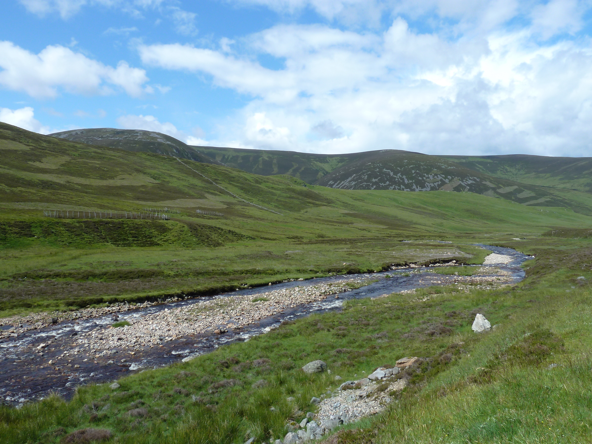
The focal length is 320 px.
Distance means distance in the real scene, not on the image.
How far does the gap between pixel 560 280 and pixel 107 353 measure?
43.6 m

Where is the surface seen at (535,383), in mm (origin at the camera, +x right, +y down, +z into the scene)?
(6075, 4115, 8356)

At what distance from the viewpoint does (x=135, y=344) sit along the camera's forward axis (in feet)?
77.6

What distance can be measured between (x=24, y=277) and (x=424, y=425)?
5304 cm

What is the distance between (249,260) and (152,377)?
4604 centimetres

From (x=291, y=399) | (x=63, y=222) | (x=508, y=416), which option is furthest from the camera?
(x=63, y=222)

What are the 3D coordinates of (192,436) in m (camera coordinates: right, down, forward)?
(-3.72, 7.69, 11.33)

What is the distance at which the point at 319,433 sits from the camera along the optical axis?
10.7m

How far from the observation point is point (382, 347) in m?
20.5

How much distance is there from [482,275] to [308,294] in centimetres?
3101

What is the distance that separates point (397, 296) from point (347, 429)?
3081 centimetres

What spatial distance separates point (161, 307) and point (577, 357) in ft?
115

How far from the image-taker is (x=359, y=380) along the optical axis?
1539 cm

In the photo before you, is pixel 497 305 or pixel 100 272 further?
pixel 100 272

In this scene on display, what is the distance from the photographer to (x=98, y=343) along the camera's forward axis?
77.6ft

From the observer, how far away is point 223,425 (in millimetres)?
12071

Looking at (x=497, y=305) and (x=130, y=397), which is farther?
(x=497, y=305)

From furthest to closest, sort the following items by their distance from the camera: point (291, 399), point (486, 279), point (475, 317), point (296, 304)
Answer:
point (486, 279)
point (296, 304)
point (475, 317)
point (291, 399)

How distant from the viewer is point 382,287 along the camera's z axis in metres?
45.1

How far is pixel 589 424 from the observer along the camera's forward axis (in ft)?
19.6

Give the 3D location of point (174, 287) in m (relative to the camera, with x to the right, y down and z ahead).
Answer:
(-16.41, 8.87, 42.34)

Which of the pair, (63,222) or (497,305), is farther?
(63,222)

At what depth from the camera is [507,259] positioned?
7251 cm
